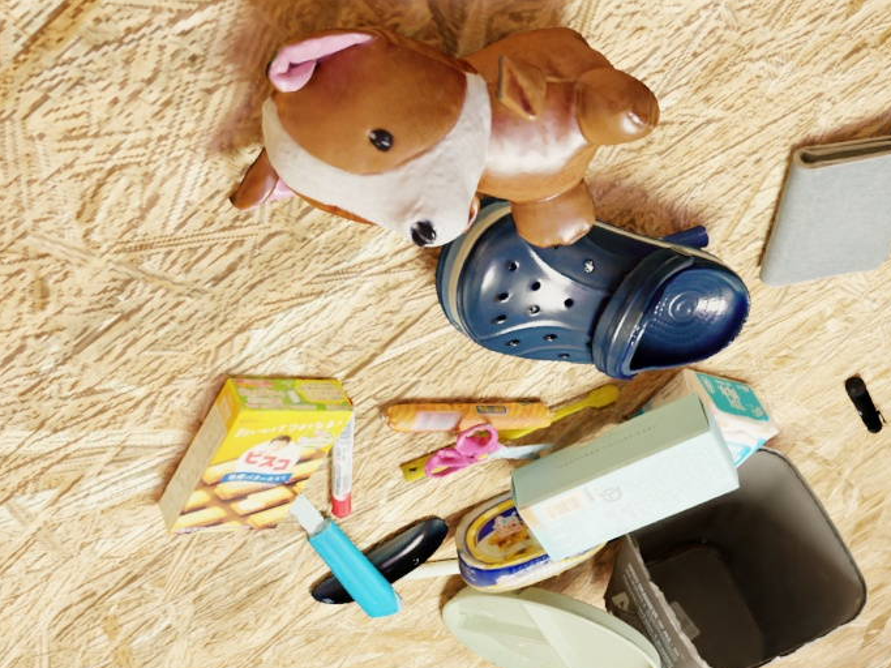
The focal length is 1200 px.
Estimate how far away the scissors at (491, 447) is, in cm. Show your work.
Opposite edges: (423, 471), (547, 445)
Actual size across the line of sight ≈ 10.1 cm
Apparent size = sqrt((547 - 423)^2 + (471 - 445)^2) = 127 px
Distance = focal length * actual size / apparent size = 1200 * 10.1 / 127 = 95.4 cm
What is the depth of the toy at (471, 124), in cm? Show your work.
Opposite edges: (262, 121), (659, 121)
Actual size across the line of sight ≈ 20.1 cm
Apparent size = 659 - 262 = 397 px
Distance = focal length * actual size / apparent size = 1200 * 20.1 / 397 = 60.8 cm
